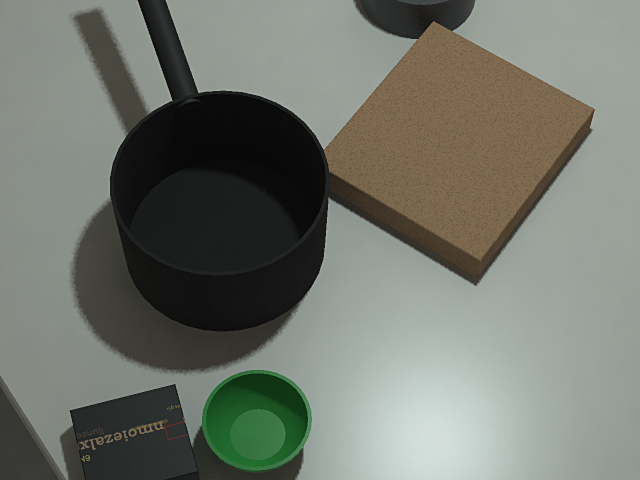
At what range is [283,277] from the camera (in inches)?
48.25

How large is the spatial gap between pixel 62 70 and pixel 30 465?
0.83 metres

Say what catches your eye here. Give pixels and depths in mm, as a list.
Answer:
- pot (218, 199): 1330 mm
- box (455, 147): 1330 mm

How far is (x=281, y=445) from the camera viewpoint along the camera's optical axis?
121.7cm

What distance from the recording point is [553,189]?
4.405 ft

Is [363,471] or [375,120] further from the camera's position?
[375,120]

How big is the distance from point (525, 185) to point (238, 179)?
239 mm

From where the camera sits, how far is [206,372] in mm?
1252

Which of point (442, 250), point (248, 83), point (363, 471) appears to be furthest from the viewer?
point (248, 83)

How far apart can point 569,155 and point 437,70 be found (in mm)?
134

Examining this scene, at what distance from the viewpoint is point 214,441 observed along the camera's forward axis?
1202 millimetres

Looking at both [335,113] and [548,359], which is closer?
[548,359]

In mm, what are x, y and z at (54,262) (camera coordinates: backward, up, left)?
(-1302, -18, 217)

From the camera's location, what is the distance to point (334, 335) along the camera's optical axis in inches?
50.00

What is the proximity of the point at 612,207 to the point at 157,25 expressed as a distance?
0.41 meters

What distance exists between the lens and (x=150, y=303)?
1.28m

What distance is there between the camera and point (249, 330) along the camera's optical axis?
1272mm

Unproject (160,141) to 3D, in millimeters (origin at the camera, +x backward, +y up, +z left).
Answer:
(-1296, 80, 130)
